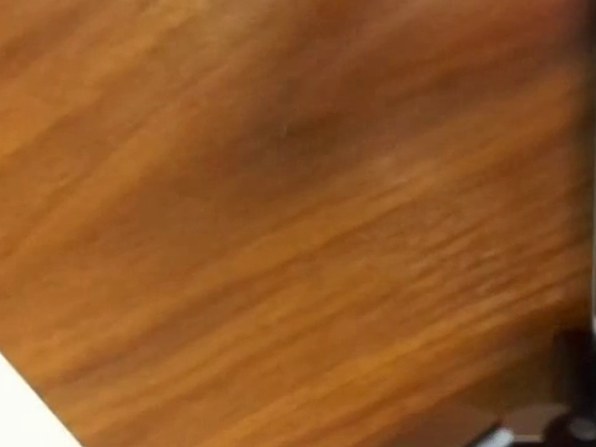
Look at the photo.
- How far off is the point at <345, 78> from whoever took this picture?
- 16.8 cm
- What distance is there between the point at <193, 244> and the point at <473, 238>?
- 5.5 cm
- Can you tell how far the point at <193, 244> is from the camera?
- 18.5 cm
